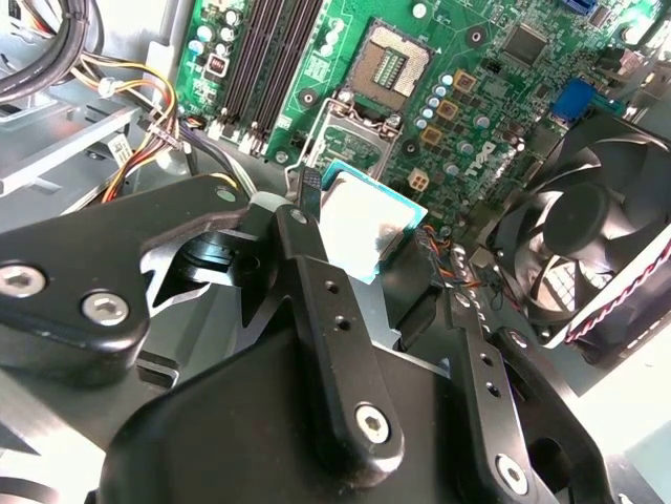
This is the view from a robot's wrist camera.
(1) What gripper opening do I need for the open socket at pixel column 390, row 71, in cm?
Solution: 4.0 centimeters.
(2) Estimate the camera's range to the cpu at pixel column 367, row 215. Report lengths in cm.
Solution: 14.6 centimeters.
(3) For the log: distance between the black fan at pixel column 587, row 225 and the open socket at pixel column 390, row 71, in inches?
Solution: 5.6 inches.
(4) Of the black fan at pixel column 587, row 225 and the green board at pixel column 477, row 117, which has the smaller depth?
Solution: The black fan.
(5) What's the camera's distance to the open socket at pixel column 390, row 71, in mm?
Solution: 252 millimeters.
